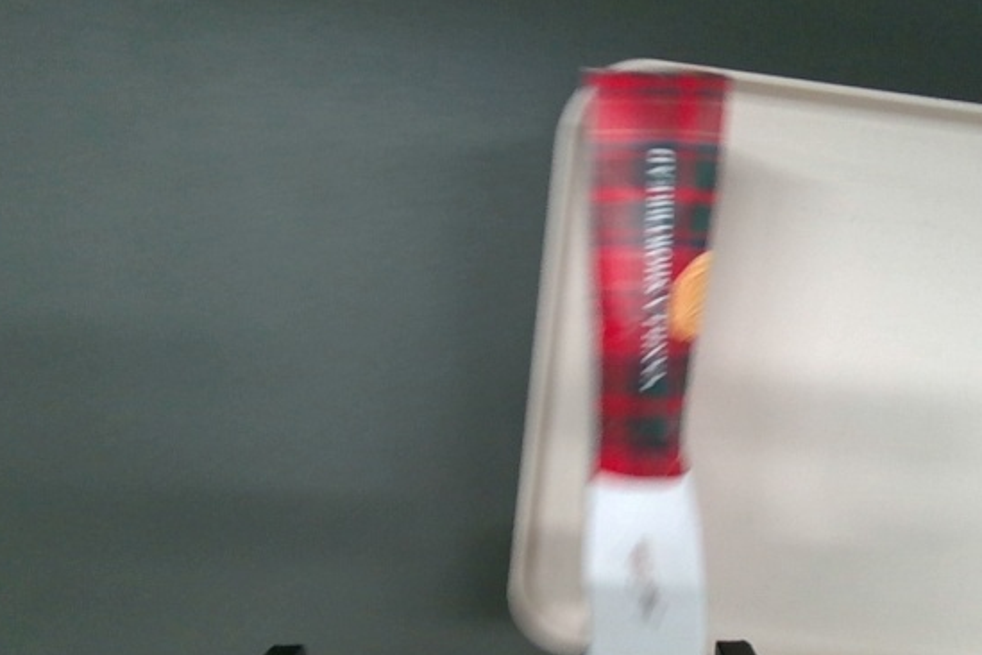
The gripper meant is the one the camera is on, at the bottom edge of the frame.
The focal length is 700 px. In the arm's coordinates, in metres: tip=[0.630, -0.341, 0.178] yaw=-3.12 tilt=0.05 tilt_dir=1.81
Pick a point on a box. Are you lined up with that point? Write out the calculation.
Box: pixel (655, 342)
Spot straight below the gripper: (524, 469)
Error right in the image ≈ 0.050 m
Error up in the image ≈ 0.060 m
Image right, in the arm's axes = (cos(yaw), sin(yaw)) = (cos(-3.12), sin(-3.12)) = (-1.000, -0.022)
Image up, in the arm's axes = (-sin(yaw), cos(yaw)) = (0.022, -1.000)
Move = error right · image right + error up · image up = 0.050 · (-1.000, -0.022) + 0.060 · (0.022, -1.000) = (-0.049, -0.061) m
Target = tip + move = (0.630, -0.341) + (-0.049, -0.061) = (0.581, -0.402) m
Length of the move = √((-0.049)² + (-0.061)²) = 0.078 m
Lined up (within 0.02 m)? 0.078 ≥ 0.02, so no
